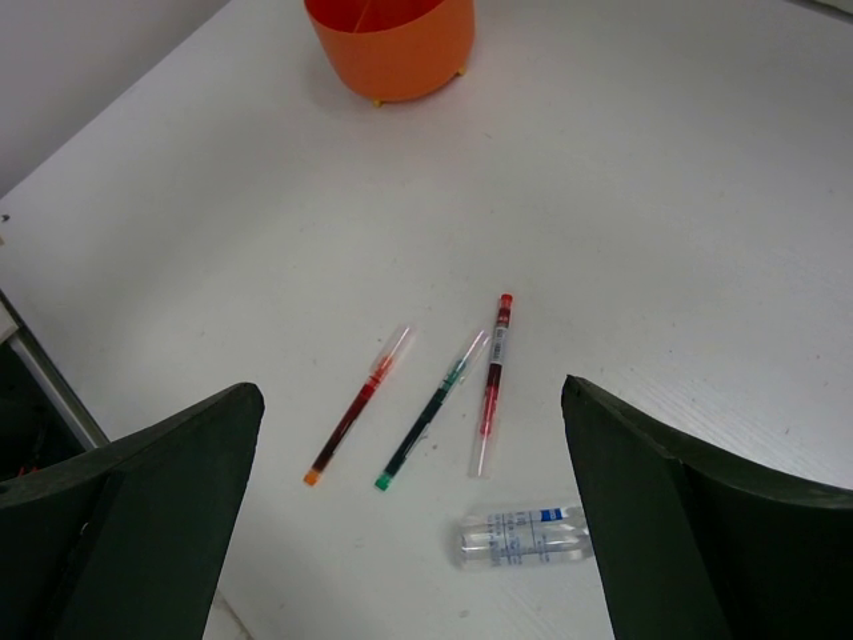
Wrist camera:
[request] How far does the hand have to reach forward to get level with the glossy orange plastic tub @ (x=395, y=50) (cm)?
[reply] 38.3cm or so.
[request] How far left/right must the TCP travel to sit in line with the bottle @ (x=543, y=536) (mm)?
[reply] It's 77mm right.
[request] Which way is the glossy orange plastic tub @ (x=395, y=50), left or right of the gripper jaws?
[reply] Should be left.
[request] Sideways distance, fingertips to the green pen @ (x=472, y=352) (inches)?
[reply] Close to 1.6in right.
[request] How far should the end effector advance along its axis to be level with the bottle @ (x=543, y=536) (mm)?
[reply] Around 27mm forward.
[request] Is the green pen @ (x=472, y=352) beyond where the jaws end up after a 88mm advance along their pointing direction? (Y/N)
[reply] Y.
